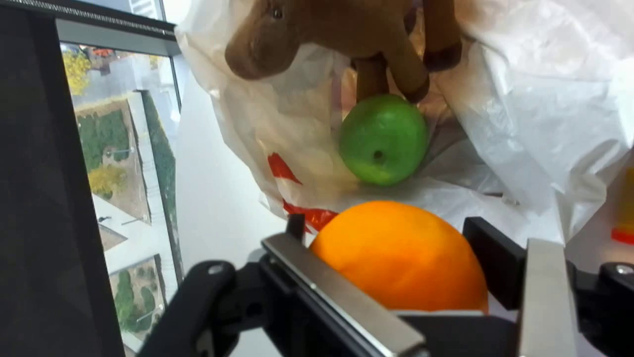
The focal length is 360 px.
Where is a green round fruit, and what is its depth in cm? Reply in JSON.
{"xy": [384, 141], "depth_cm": 29.6}
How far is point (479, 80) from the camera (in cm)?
28.7
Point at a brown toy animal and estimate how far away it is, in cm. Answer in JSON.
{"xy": [336, 29], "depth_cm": 24.8}
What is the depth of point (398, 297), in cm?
12.4
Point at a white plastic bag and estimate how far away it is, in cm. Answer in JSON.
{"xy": [535, 114], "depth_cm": 24.9}
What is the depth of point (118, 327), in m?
1.018
